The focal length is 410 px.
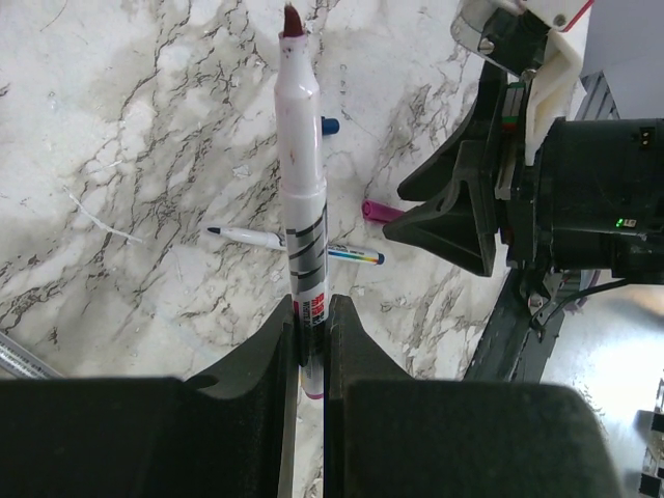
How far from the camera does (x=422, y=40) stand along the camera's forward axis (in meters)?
0.360

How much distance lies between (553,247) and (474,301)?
0.143 m

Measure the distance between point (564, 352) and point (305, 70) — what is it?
54.0cm

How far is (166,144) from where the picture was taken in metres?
0.222

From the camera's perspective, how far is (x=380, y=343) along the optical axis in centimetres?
31.5

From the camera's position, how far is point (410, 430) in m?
0.032

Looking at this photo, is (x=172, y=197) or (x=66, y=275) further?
(x=172, y=197)

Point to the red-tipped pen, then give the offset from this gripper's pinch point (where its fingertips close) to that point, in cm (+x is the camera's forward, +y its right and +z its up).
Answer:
[302, 176], offset (-6.4, 0.0, 3.5)

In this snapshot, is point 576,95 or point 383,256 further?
point 576,95

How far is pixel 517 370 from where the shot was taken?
429mm

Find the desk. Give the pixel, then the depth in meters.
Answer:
(126, 125), 0.210 meters

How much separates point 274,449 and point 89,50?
216 mm

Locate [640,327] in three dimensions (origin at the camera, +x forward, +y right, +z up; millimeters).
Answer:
(679, 515, -123)

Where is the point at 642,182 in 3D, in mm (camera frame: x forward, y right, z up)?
(180, 137, 32)

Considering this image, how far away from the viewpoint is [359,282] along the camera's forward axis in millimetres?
304

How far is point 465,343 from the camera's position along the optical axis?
0.381 meters

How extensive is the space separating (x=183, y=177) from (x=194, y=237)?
0.034 meters

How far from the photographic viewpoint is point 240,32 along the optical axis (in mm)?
251
